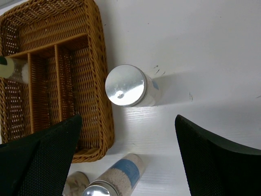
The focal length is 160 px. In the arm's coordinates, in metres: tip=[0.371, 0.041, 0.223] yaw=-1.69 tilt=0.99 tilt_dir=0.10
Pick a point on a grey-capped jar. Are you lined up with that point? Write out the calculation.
Grey-capped jar: at (126, 86)
Spot straight below the gripper: (162, 113)
Gap right in the image: about -0.024 m
Gap up in the image: about 0.038 m
Image right, in the arm's axes = (cos(yaw), sin(yaw)) = (cos(-1.69), sin(-1.69)) = (-0.119, -0.993)
Image up, in the arm's axes = (-sin(yaw), cos(yaw)) = (0.993, -0.119)
Move = gap right * image right + gap up * image up = -0.024 * (-0.119, -0.993) + 0.038 * (0.993, -0.119) = (0.041, 0.019) m
New position = tip + move = (0.371, 0.041) + (0.041, 0.019) = (0.412, 0.060) m
Distance to move = sqrt(0.041^2 + 0.019^2) = 0.045 m
Lined up (within 0.02 m)? 0.045 >= 0.02, so no
